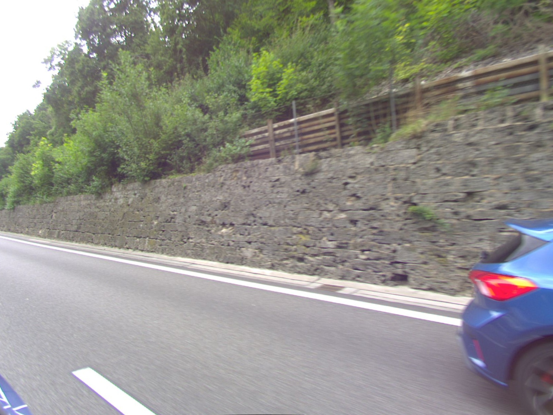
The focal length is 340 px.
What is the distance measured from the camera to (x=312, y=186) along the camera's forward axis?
795 cm

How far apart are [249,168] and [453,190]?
515 centimetres

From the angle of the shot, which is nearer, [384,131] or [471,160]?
[471,160]

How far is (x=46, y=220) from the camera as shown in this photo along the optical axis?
65.2ft

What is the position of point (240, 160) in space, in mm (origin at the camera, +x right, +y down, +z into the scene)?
(-1071, -1358, 10153)

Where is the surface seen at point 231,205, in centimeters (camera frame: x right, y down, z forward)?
(-126, -5, 955)

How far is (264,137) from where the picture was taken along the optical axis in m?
10.2

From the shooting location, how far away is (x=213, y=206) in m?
10.0

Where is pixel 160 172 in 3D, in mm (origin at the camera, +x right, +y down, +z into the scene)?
(-4331, -1281, 12675)

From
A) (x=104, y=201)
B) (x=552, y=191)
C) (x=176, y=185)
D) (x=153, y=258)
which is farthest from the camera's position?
(x=104, y=201)

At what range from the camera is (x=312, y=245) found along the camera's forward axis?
756 cm

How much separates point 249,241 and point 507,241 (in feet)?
22.1

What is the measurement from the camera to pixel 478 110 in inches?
255

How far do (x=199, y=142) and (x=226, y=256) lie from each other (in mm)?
4935

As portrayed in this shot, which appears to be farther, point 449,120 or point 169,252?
point 169,252

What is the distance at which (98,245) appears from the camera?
1441 cm

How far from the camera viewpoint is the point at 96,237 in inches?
578

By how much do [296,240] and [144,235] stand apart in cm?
672

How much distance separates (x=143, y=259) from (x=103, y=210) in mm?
5451

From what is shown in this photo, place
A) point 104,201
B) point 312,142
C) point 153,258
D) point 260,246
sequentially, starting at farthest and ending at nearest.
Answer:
point 104,201, point 153,258, point 312,142, point 260,246

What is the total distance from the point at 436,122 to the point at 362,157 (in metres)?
1.49

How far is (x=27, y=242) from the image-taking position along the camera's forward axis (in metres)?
17.9

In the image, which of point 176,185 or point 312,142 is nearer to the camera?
point 312,142
